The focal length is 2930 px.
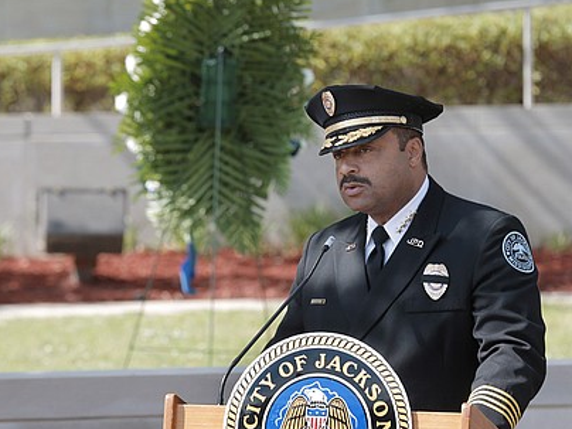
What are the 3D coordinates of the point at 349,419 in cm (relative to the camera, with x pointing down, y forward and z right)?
(40, 572, 12)

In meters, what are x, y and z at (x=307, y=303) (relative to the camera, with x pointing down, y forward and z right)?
(0.22, 7.18, 0.05)

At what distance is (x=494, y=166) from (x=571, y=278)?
3.93 m

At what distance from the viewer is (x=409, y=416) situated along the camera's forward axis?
18.5ft

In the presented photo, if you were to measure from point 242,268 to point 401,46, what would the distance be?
13.6 feet

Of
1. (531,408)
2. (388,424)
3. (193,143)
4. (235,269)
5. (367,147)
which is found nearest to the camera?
(388,424)

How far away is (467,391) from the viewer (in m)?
6.90

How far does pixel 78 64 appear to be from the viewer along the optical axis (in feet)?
90.9

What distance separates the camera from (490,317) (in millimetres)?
6568

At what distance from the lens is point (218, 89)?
15.0 metres

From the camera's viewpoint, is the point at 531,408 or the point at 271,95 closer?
the point at 531,408

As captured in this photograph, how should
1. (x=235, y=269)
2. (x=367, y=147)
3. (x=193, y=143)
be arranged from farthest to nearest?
(x=235, y=269), (x=193, y=143), (x=367, y=147)

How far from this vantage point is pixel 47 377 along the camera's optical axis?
10031mm

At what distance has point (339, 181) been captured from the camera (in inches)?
267

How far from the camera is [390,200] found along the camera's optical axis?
22.3 feet

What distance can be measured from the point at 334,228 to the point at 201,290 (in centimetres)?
1523

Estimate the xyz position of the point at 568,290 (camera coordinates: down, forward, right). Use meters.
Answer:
(0.58, 22.36, 2.15)

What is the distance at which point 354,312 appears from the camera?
6.95 meters

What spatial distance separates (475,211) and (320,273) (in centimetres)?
45

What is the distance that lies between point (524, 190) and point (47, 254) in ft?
17.1

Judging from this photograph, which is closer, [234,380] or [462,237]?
[462,237]

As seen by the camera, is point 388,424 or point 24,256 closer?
point 388,424

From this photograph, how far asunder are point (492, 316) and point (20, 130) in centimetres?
2040
